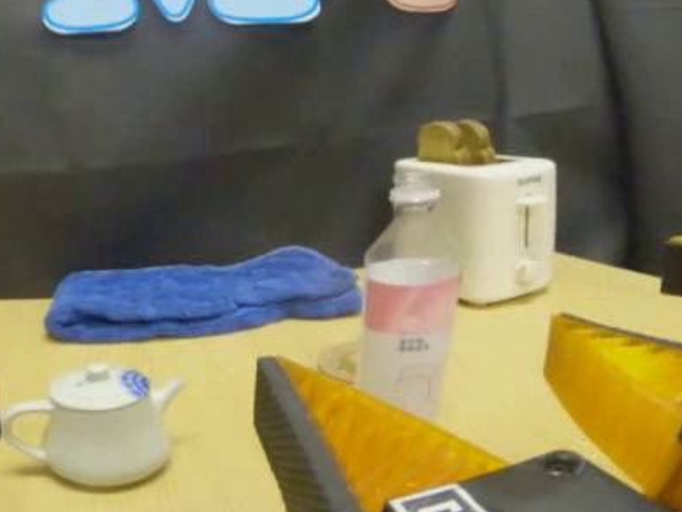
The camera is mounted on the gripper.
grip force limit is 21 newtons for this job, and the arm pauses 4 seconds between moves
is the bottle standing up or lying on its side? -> the bottle is standing upright.
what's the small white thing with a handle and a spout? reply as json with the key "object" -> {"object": "teapot"}
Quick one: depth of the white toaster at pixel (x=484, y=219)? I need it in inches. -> 23.8
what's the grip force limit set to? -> 21 newtons
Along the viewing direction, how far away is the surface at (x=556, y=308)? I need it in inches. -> 24.0
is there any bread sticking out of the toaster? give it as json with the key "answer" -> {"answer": "yes"}
